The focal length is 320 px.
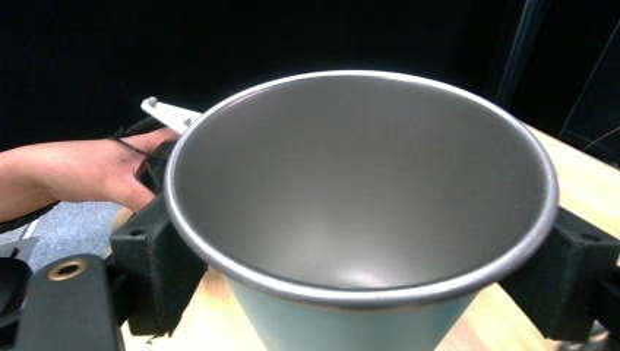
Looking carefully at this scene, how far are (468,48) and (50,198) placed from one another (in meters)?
1.396

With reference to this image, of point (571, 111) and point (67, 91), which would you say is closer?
point (67, 91)

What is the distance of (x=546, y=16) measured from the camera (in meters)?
1.138

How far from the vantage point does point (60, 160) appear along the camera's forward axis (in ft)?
0.862

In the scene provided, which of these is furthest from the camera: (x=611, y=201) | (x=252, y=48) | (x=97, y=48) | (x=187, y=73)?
(x=252, y=48)

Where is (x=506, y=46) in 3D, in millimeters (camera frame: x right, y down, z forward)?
(751, -494, 1194)

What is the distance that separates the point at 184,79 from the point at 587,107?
53.29 inches

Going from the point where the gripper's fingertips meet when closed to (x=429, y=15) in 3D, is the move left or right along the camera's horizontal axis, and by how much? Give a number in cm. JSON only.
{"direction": "right", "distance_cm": 40.5}

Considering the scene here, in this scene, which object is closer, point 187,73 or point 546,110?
point 187,73

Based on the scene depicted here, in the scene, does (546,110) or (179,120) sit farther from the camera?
(546,110)

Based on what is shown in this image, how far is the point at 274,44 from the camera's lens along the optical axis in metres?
0.788

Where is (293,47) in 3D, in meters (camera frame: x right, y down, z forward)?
(-0.041, -0.337, 0.828)

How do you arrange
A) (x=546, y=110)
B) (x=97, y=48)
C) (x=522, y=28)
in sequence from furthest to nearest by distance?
(x=546, y=110) → (x=522, y=28) → (x=97, y=48)

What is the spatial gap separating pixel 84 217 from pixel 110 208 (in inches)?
4.01

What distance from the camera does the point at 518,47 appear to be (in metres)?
1.182

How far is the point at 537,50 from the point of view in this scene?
1.201 metres

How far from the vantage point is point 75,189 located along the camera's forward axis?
0.268 metres

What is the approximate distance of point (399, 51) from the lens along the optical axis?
3.592ft

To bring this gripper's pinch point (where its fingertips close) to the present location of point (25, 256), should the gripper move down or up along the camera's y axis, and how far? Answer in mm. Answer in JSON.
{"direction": "down", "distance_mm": 288}

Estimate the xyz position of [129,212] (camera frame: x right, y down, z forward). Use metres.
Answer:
(-0.215, 0.044, 0.378)

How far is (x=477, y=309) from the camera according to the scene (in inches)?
10.17

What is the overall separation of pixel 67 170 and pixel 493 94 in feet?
4.792

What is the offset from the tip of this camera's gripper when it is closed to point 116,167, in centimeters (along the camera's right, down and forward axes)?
(-17.8, -1.6, 16.5)

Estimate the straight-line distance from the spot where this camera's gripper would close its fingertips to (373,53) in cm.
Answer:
101.8

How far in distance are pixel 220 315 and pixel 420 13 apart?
3.685 ft

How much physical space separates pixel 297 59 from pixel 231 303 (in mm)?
718

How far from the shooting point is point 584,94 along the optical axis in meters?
1.131
